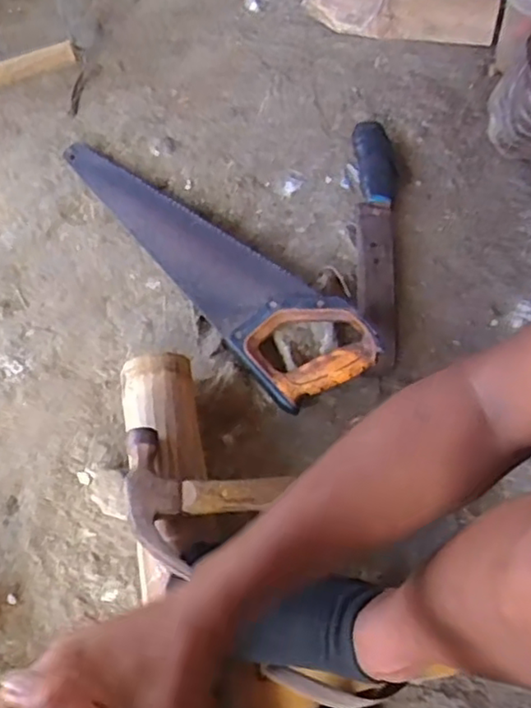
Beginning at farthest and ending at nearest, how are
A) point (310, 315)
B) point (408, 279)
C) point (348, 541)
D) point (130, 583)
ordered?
1. point (408, 279)
2. point (310, 315)
3. point (130, 583)
4. point (348, 541)

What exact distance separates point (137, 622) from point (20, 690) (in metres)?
0.086

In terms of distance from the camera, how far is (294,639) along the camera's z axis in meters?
0.565

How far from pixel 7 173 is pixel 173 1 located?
16.23 inches

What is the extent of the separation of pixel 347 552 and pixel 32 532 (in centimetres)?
44.0

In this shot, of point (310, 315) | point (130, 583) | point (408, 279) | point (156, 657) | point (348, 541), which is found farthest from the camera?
point (408, 279)

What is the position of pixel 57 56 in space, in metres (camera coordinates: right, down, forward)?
(-0.313, -0.447, 0.955)

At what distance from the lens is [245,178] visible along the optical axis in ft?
2.912

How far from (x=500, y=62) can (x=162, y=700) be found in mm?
938

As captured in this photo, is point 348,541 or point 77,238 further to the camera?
point 77,238

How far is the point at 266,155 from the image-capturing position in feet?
2.954

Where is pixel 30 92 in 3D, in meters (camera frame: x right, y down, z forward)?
(-0.363, -0.404, 0.983)

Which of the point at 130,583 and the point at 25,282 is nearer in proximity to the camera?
the point at 130,583

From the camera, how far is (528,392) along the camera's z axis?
37.0 cm

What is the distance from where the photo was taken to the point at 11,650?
0.662 m

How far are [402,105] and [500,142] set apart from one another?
6.10 inches

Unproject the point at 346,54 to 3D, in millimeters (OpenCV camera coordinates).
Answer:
(124, -457, 979)

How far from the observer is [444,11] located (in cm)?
95.7

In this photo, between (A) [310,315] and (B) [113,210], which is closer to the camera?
(A) [310,315]

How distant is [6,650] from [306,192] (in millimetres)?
638

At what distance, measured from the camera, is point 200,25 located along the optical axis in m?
1.028

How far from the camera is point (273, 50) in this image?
99.4cm

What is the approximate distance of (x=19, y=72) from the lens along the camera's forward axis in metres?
0.962
